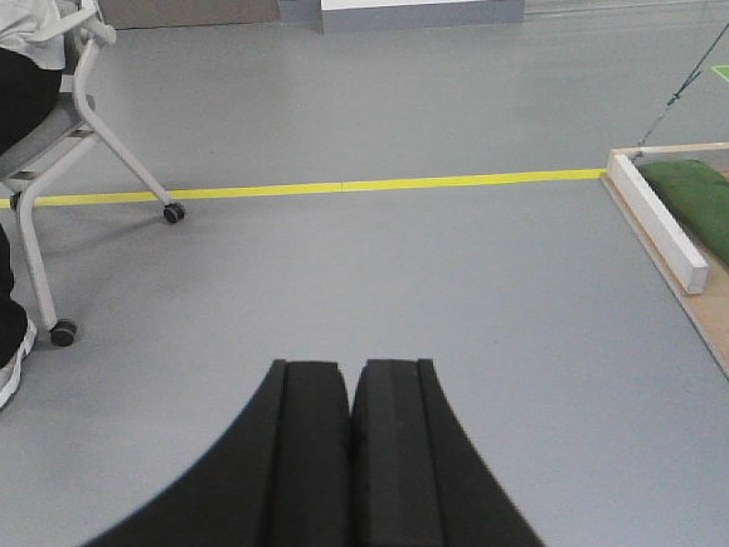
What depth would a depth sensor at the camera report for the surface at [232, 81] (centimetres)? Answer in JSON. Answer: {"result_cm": 263}
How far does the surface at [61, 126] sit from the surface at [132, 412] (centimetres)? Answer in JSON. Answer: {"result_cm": 64}
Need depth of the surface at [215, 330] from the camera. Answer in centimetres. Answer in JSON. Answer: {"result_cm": 142}
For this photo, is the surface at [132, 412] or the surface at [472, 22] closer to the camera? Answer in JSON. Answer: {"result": "surface at [132, 412]"}
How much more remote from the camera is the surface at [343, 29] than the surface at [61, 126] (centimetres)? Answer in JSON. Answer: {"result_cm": 169}
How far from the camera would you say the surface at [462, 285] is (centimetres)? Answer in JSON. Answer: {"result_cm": 150}
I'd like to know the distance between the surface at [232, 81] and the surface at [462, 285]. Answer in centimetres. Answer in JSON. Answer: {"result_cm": 162}
